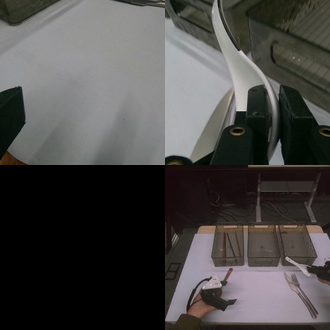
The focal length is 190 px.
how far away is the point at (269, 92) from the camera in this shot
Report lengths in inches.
3.7
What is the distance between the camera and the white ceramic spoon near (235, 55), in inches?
4.6
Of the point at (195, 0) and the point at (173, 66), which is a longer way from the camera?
point at (173, 66)
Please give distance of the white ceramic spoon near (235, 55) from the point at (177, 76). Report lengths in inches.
6.4
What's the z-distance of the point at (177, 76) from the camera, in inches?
10.0
